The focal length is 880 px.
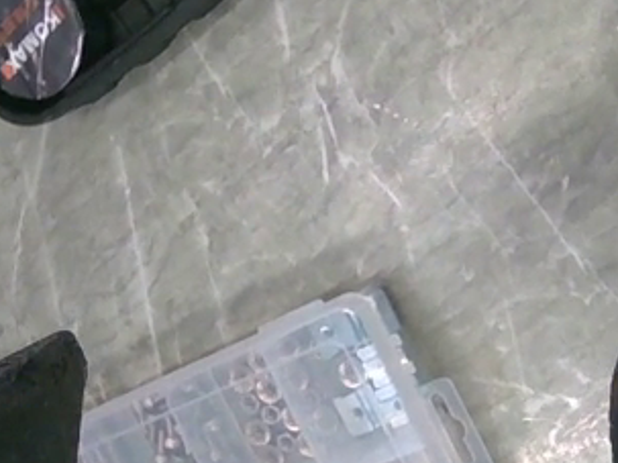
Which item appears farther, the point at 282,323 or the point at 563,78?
the point at 282,323

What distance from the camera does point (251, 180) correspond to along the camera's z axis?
395mm

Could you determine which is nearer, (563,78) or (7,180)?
(563,78)

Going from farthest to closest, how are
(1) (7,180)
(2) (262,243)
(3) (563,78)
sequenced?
1. (1) (7,180)
2. (2) (262,243)
3. (3) (563,78)

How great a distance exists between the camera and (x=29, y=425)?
0.416 ft

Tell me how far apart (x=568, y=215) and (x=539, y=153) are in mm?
27

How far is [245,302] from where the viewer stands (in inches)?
16.05

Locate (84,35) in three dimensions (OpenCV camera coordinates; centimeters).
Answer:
(-9.3, -8.2, 38.0)

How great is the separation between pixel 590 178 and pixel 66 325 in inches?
10.33

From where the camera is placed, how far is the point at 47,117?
39.0cm

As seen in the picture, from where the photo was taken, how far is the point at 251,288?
40.5 cm

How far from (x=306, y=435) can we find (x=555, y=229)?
0.133m

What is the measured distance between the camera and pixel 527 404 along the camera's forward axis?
368 millimetres

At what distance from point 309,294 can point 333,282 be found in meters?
0.013

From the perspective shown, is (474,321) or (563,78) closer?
(563,78)

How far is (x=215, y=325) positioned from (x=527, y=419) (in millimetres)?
149

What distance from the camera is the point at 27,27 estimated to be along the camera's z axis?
1.268 ft

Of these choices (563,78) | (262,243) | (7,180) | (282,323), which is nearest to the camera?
(563,78)

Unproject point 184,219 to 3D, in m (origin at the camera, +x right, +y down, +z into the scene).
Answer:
(-0.056, -0.005, 0.411)

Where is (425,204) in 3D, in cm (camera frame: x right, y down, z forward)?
(4.9, -1.1, 36.8)

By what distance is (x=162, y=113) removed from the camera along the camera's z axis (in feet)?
1.326

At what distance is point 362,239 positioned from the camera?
381mm

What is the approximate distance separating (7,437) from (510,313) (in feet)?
0.898
